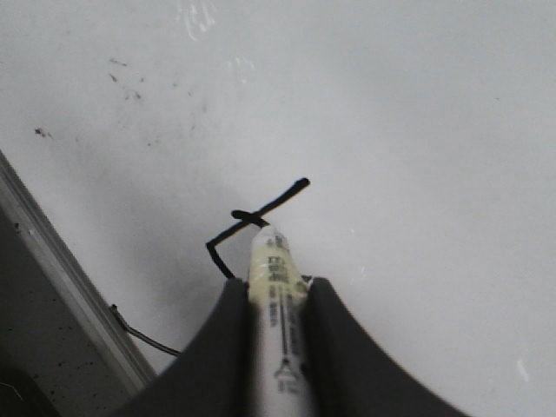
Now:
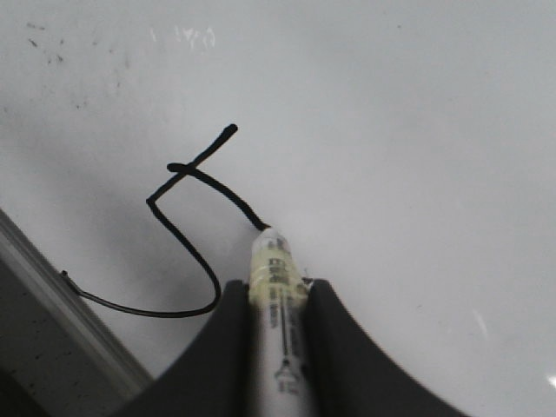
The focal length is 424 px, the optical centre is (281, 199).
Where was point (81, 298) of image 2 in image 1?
[127, 334]
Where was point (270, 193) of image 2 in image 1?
[335, 253]
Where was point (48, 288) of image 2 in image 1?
[97, 321]
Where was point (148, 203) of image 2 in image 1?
[208, 247]
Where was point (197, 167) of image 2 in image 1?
[262, 216]
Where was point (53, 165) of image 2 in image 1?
[117, 198]
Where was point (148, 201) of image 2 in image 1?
[207, 244]
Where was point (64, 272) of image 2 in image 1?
[114, 306]
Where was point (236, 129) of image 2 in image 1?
[308, 182]
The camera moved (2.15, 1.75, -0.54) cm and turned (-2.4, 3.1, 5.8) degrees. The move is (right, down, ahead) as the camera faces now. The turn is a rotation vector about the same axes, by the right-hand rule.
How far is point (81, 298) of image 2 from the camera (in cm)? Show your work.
Same point in image 1: (127, 334)
Lens distortion: small
Without the rotation = (127, 334) rotated by (2.4, -3.1, -5.8) degrees = (117, 333)
Parallax in x = 117 - 81 = 36 px
Pixels from centre = 117 - 281 = -164 px
Depth = (focal length · move right - pixels from centre · move ahead) / parallax = (424 · 2.15 - (-164) · (-0.54)) / 36 = (911.6 - 88.56) / 36 = 823.04 / 36 = 22.9 cm
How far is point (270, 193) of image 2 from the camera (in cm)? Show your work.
Same point in image 1: (335, 253)
Lens distortion: small
Without the rotation = (335, 253) rotated by (2.4, -3.1, -5.8) degrees = (316, 230)
Parallax in x = 316 - 270 = 46 px
Pixels from centre = 316 - 281 = 35 px
Depth = (focal length · move right - pixels from centre · move ahead) / parallax = (424 · 2.15 - 35 · (-0.54)) / 46 = (911.6 - (-18.9)) / 46 = 930.5 / 46 = 20.2 cm
